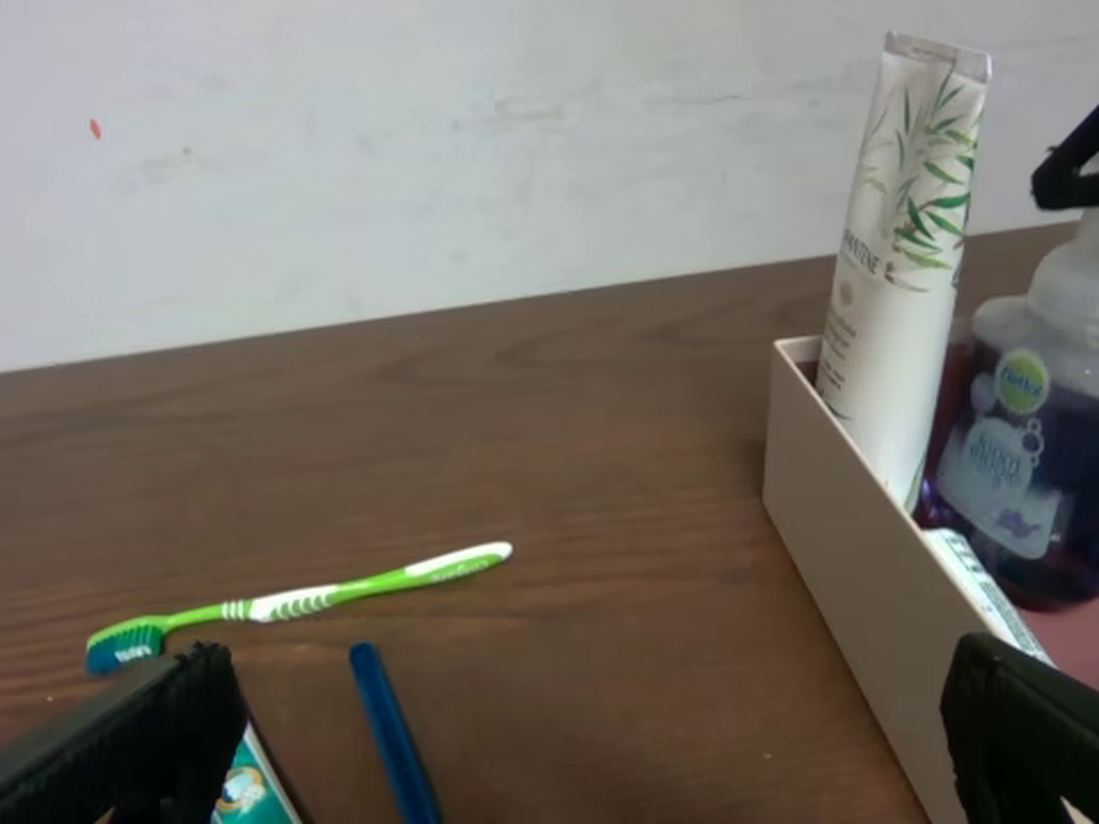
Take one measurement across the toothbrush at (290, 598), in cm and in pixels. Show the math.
Physical size ≈ 18.0 cm
Opposite edges: (87, 654), (498, 542)
Apparent size = sqrt((498 - 87)^2 + (654 - 542)^2) = 426 px
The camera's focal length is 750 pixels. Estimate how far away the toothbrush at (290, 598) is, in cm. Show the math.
Depth = focal length * physical size / apparent size = 750 * 18.0 / 426 = 31.7 cm
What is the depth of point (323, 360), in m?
0.55
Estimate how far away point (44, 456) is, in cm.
46.3
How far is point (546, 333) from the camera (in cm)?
56.0
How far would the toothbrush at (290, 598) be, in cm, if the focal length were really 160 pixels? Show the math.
Depth = focal length * physical size / apparent size = 160 * 18.0 / 426 = 6.8 cm
